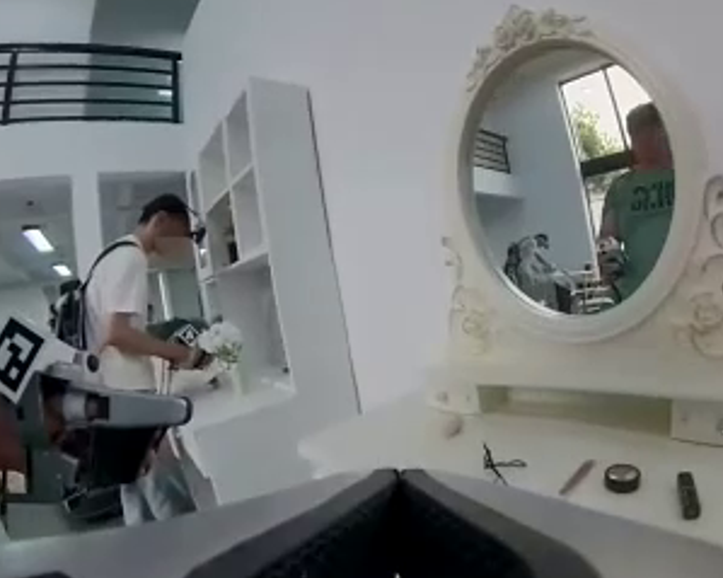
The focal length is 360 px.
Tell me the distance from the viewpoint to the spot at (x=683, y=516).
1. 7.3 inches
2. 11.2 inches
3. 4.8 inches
2. 11.2 inches
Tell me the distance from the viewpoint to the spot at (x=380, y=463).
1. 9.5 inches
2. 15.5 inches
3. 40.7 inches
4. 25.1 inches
4. 25.1 inches
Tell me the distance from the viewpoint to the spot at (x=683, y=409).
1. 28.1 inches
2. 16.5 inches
2. 16.5 inches
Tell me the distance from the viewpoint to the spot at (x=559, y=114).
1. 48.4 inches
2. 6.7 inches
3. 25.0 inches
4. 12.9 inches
3. 25.0 inches
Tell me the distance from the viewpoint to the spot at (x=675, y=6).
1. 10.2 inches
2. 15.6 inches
2. 15.6 inches
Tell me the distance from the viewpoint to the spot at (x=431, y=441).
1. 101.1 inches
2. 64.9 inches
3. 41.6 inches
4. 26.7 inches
4. 26.7 inches
